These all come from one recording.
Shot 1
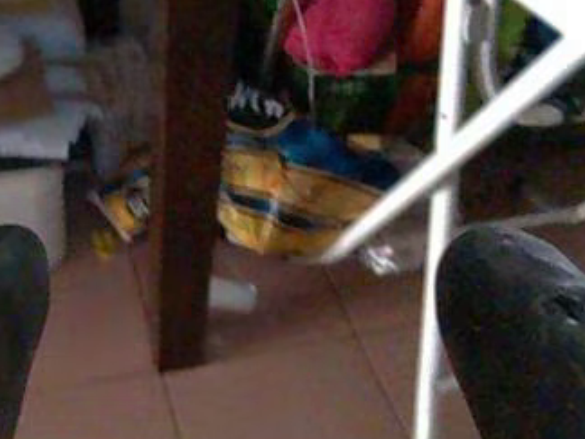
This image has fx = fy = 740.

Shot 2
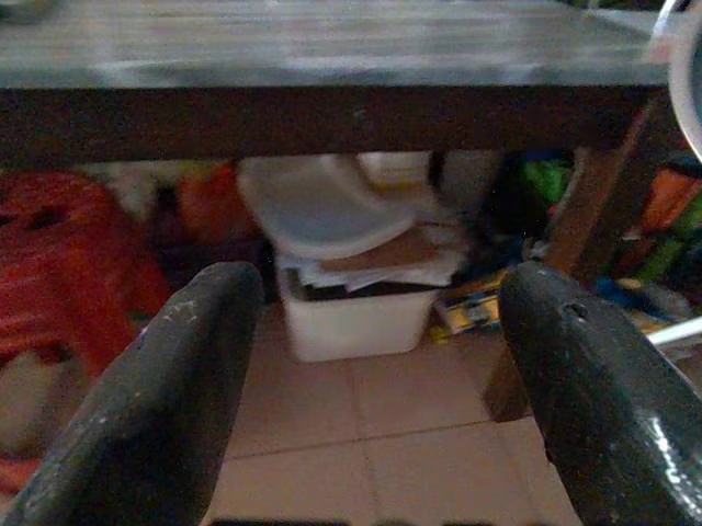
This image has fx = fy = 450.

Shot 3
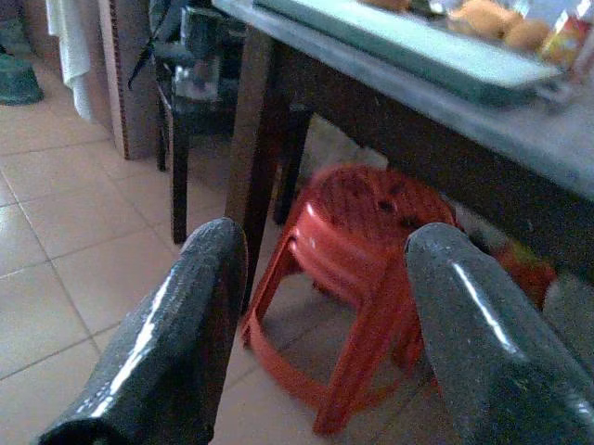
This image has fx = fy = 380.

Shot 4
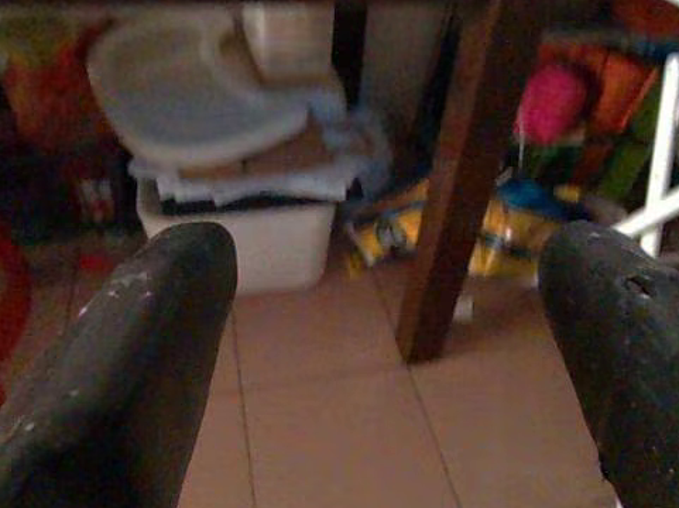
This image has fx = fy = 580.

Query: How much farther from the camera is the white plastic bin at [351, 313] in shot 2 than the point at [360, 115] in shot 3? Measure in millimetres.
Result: 437 mm
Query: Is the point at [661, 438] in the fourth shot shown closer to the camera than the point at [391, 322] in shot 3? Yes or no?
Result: Yes
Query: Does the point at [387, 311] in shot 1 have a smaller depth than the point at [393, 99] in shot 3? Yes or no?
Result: No
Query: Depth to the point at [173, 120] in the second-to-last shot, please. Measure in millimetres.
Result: About 863 mm
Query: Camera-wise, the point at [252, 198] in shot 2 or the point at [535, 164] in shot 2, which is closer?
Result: The point at [252, 198] in shot 2
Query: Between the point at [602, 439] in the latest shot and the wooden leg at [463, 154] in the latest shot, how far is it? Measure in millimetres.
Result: About 574 mm
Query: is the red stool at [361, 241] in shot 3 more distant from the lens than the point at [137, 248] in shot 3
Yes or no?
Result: No
